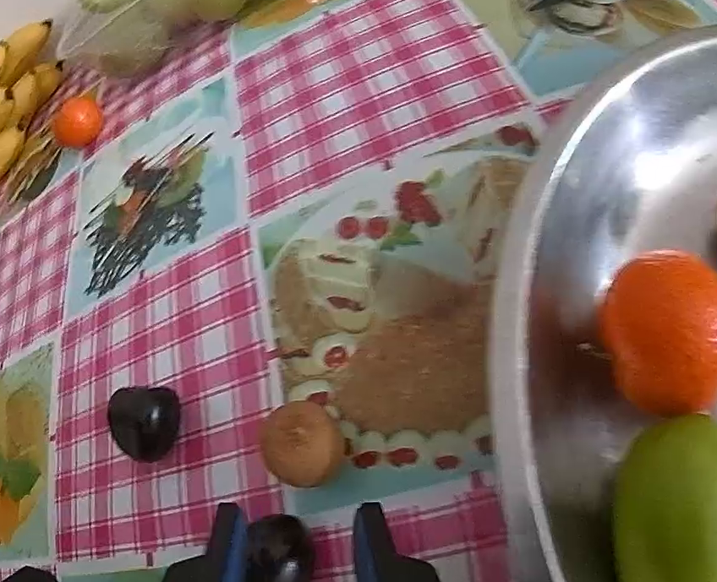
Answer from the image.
**ok so the tablecloth at pixel <161, 345> and the spot at <543, 471>, which one is further away from the camera in this shot**
tablecloth at pixel <161, 345>

**Which object, the spot at <196, 82> or the spot at <328, 474>, has more distance to the camera?**
spot at <196, 82>

**depth from camera for the spot at <147, 100>
(in cm)**
30.2

**How distant is the spot at <147, 100> from the spot at <169, 465>? (in cm)**
23.8

**How far is the spot at <328, 474> located from the tablecloth at pixel <161, 345>? (in cm)**
10.2

**What's the camera depth reading for the spot at <169, 465>? (in cm)**
17.8

**How far from the camera would you say the spot at <191, 275> is? (in cm)**
21.3

